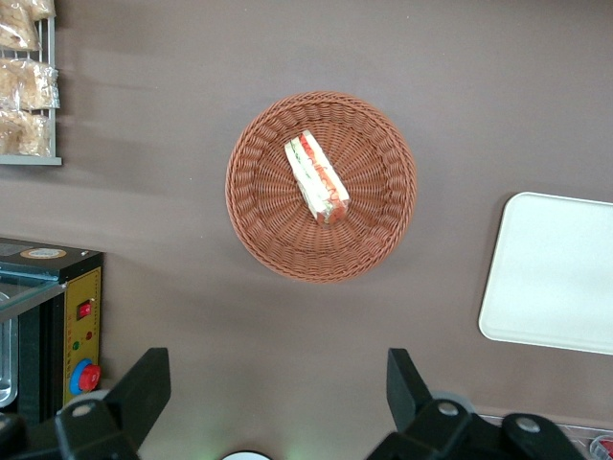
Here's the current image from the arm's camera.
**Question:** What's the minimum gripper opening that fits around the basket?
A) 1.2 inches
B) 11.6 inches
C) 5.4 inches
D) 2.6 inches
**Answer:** B) 11.6 inches

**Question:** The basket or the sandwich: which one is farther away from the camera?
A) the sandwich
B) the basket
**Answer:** B) the basket

